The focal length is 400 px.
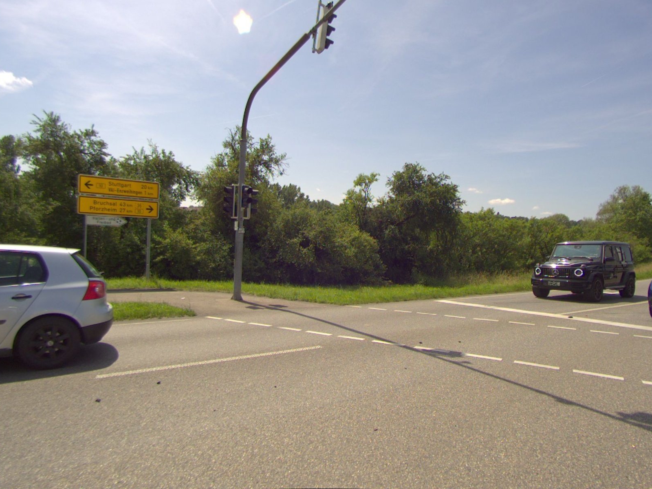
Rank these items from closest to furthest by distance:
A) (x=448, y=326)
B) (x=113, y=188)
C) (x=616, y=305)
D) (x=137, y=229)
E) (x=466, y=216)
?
(x=448, y=326)
(x=616, y=305)
(x=113, y=188)
(x=137, y=229)
(x=466, y=216)

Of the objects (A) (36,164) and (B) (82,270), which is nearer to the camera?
(B) (82,270)

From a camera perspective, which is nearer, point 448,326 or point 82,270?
point 82,270

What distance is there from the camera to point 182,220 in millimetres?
18533

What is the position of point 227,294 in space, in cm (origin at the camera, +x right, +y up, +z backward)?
(-300, -148, -1227)

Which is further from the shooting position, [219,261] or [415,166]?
[415,166]

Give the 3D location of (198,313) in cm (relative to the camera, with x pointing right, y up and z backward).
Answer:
(-284, -149, -892)

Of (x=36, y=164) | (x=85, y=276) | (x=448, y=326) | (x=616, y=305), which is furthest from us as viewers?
(x=36, y=164)

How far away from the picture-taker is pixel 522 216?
37570mm

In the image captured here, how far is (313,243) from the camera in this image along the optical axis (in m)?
22.0

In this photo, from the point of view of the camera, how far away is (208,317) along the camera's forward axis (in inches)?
335

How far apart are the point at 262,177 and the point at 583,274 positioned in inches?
578

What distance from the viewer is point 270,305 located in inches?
415

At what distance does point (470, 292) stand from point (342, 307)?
6239mm

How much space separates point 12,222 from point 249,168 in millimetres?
9896

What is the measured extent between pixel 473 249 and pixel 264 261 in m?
16.6

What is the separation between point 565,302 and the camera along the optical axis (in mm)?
11795

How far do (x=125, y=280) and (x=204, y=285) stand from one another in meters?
8.48

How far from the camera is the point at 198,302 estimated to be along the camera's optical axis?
411 inches

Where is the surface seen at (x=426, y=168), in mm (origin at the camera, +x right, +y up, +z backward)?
(6393, 4645, -25697)

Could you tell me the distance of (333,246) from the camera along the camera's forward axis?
20.3 m

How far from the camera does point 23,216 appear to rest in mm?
13752

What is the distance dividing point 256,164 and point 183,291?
9784 mm
